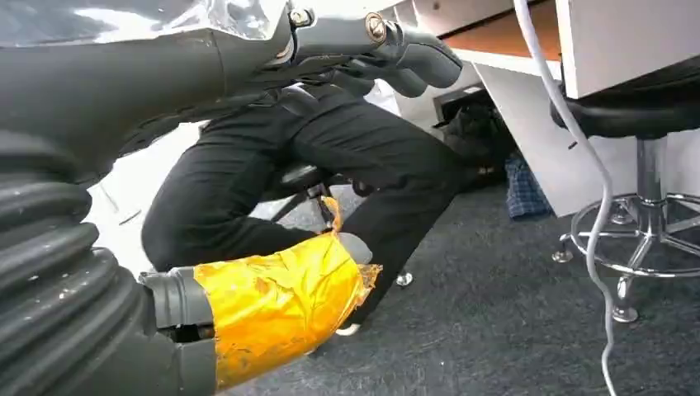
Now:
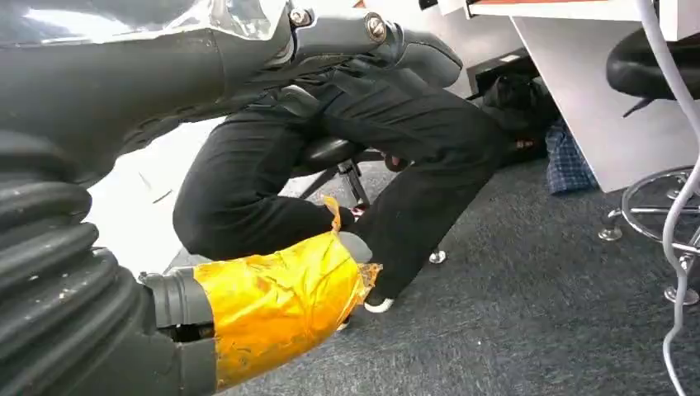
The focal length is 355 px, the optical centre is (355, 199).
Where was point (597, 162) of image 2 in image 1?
[549, 188]
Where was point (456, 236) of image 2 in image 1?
[422, 259]
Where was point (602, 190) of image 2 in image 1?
[555, 215]
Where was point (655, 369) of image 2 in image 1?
[600, 383]
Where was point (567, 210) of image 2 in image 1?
[525, 234]
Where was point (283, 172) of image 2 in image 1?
[254, 195]
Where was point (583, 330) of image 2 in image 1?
[537, 348]
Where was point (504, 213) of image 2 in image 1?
[468, 236]
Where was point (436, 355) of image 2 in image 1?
[401, 377]
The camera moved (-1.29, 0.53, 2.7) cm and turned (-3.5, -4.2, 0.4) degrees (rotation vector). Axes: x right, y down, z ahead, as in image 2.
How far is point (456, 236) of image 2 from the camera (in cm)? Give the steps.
Same point in image 1: (422, 259)
Lens distortion: small
With the camera's turn undone = (422, 259) rotated by (3.5, 4.2, -0.4) degrees = (449, 237)
Parallax in x = 449 − 456 = -7 px, too small to triangulate
Depth ≈ 102.5 cm
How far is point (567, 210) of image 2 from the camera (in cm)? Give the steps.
Same point in image 1: (525, 234)
Lens distortion: small
With the camera's turn undone = (525, 234) rotated by (3.5, 4.2, -0.4) degrees = (558, 212)
Parallax in x = 558 − 567 = -9 px, too small to triangulate
Depth ≈ 92.4 cm
